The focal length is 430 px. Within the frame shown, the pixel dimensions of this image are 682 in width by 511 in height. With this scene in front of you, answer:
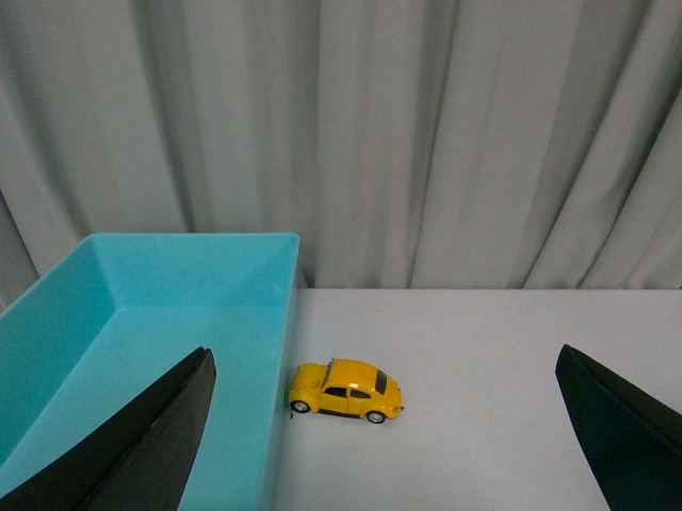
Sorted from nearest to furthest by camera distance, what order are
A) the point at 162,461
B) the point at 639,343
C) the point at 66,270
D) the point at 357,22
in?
the point at 162,461 → the point at 357,22 → the point at 66,270 → the point at 639,343

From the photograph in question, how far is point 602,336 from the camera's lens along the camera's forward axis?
1.633 feet

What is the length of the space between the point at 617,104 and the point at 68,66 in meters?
0.546

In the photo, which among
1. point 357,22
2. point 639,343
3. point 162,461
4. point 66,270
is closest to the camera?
point 162,461

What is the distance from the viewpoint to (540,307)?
0.544 m

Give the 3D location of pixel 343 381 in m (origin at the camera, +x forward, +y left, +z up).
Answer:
(0.380, -0.003, -0.107)

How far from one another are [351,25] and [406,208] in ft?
0.668

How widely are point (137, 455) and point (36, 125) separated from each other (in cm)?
50.0

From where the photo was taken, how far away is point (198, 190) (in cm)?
49.2

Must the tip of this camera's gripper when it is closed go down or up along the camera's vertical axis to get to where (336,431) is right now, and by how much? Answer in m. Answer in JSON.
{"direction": "down", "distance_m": 0.131}

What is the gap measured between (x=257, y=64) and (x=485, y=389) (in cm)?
39.0

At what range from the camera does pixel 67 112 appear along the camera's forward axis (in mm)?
438

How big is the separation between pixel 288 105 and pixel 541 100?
0.834 ft

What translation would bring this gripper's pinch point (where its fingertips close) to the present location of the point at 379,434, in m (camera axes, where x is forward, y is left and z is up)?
(0.277, -0.026, -0.133)

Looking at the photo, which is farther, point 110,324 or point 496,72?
point 110,324

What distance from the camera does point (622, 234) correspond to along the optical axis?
0.519m

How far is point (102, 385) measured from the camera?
0.417 meters

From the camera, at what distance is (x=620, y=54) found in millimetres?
414

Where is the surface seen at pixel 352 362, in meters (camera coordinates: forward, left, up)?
(0.402, -0.011, -0.095)

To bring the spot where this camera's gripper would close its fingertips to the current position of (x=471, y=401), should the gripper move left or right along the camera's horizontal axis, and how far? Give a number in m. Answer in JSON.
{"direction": "right", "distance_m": 0.119}

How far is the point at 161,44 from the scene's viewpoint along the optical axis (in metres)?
0.406

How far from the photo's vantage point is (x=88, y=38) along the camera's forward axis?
0.385 metres

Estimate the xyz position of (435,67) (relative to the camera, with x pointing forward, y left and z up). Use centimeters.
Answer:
(42.2, -9.4, 19.4)

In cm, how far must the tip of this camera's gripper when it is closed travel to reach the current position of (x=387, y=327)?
40.5

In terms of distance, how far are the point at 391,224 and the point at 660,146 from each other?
0.975 ft

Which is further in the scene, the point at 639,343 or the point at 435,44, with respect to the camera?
the point at 639,343
